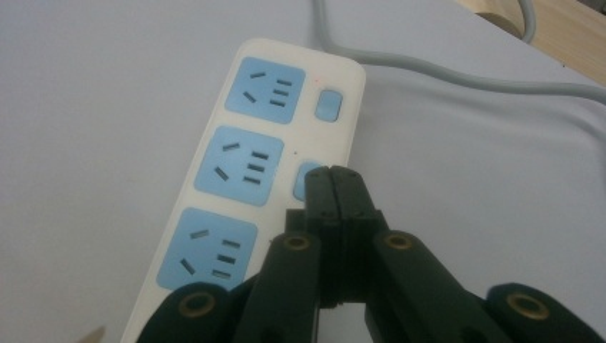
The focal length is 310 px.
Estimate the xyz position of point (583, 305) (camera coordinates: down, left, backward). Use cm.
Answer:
(7.0, -14.7, -16.2)

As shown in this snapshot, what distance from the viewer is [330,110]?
158 millimetres

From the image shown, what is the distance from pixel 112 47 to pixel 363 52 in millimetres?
158

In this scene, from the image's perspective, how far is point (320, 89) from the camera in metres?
0.163

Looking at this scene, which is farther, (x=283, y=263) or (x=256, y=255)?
(x=256, y=255)

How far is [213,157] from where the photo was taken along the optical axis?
145mm

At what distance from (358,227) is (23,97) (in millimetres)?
215

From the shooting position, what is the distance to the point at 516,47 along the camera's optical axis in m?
0.219

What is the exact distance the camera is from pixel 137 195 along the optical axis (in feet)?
0.549

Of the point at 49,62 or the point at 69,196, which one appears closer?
the point at 69,196

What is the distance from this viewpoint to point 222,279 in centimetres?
12.8

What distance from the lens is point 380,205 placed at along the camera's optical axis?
0.173 m

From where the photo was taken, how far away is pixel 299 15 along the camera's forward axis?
0.216 meters

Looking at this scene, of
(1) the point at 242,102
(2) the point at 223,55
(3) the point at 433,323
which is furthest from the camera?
(2) the point at 223,55

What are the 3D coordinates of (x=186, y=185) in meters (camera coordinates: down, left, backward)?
(0.006, 0.052, -0.140)

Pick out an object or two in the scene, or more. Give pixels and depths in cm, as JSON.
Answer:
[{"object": "power strip", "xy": [236, 187], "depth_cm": 14.1}]

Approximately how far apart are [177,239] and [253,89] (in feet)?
0.266

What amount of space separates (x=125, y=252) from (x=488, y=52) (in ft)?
0.853
